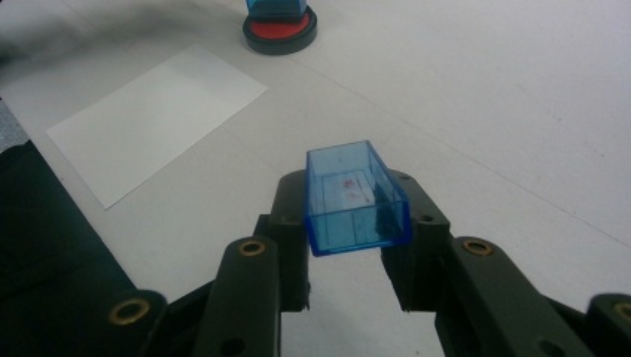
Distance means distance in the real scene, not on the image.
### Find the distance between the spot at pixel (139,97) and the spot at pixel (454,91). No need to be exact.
They're about 26 cm apart.

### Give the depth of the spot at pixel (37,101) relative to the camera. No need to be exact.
It's roughly 28 cm from the lens.

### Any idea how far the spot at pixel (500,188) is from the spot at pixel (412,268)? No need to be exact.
It's about 16 cm.

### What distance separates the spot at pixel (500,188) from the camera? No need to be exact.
20 cm, roughly.

